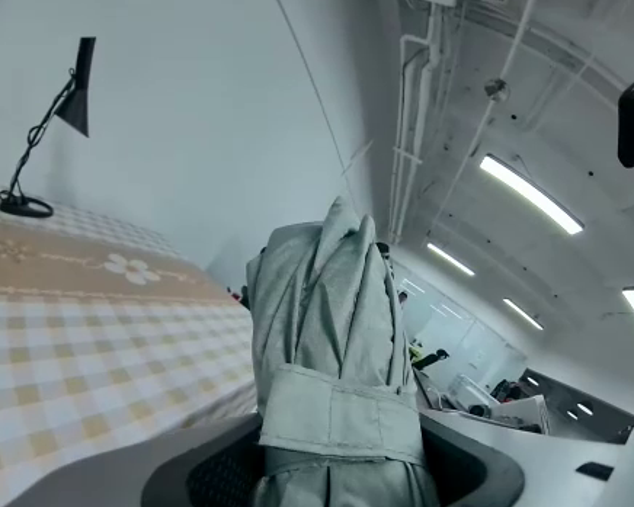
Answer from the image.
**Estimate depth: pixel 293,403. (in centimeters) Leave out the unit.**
7.1

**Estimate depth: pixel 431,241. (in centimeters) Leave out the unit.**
496.4

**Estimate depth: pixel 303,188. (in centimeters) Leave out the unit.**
216.5

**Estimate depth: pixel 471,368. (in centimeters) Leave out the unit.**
411.6

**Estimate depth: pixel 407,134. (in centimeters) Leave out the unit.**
225.7

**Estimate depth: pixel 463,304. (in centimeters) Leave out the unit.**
451.1

